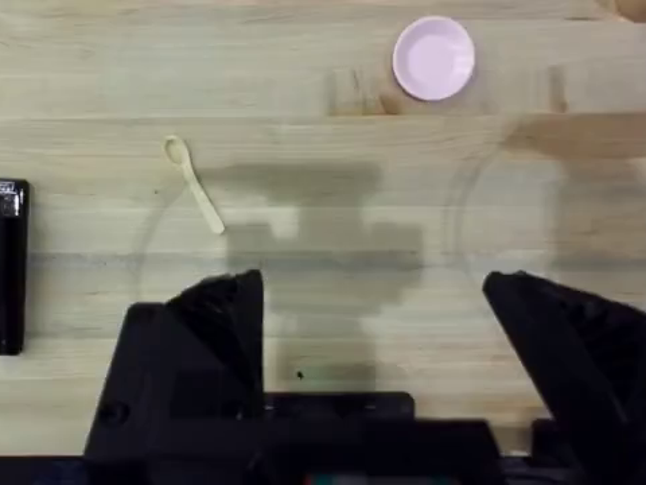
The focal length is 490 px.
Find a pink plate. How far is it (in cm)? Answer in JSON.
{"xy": [434, 51], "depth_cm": 48.1}
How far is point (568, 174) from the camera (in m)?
0.494
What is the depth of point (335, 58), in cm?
48.8
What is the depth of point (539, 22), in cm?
48.0
